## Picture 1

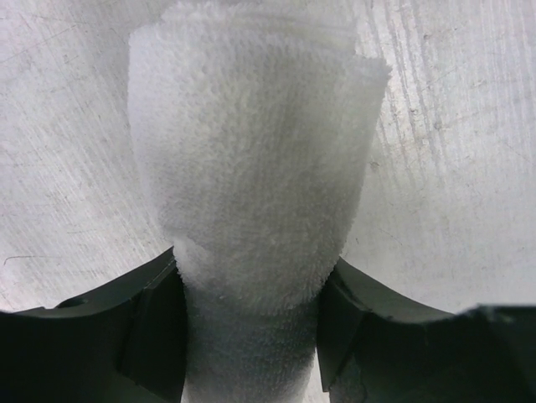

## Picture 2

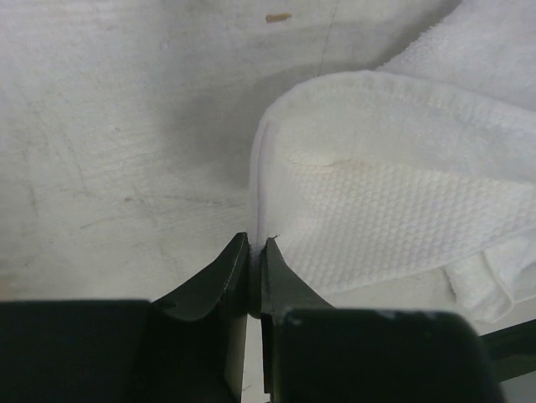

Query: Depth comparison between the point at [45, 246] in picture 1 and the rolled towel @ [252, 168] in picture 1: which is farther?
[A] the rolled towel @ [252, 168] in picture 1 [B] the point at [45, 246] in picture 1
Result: [B]
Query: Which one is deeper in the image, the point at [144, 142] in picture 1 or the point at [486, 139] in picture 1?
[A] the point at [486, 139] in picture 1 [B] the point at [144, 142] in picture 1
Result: [A]
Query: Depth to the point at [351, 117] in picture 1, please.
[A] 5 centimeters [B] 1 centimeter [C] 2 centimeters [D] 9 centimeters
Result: [D]
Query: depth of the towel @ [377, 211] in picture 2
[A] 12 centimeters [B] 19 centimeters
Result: [B]
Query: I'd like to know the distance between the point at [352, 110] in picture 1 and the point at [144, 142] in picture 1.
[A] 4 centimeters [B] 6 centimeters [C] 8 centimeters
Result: [B]
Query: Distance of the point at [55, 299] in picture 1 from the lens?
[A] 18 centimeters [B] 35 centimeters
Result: [A]
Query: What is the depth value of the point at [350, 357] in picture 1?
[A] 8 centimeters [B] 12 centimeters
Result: [A]
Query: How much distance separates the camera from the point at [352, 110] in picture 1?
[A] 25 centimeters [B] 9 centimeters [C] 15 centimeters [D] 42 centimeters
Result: [B]
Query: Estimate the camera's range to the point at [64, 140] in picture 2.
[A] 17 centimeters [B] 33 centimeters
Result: [A]
